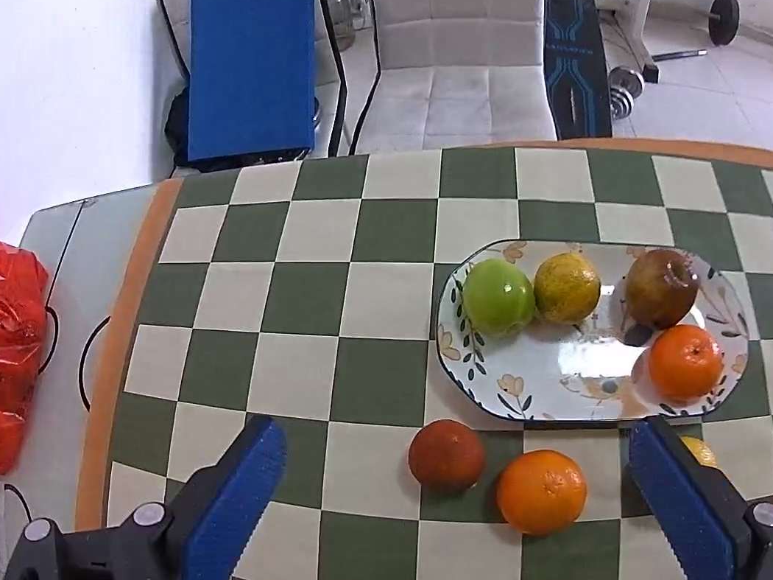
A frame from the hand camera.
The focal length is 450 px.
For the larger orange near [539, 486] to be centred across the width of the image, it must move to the left.
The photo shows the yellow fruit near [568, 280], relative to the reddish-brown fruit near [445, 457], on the right.
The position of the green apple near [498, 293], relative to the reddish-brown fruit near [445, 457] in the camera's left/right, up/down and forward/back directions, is 3.8 centimetres to the right, 10.9 centimetres up and 4.4 centimetres forward.
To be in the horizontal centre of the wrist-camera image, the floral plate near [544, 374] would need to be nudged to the left.
